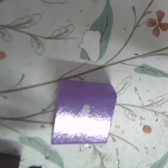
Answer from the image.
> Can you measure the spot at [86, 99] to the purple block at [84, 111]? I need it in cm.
0.6 centimeters
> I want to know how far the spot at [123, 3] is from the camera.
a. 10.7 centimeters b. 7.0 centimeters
a
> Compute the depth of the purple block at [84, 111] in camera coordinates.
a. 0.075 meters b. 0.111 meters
b
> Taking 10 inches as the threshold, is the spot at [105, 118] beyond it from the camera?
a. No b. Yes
a
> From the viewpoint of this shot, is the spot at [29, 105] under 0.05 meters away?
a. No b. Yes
a
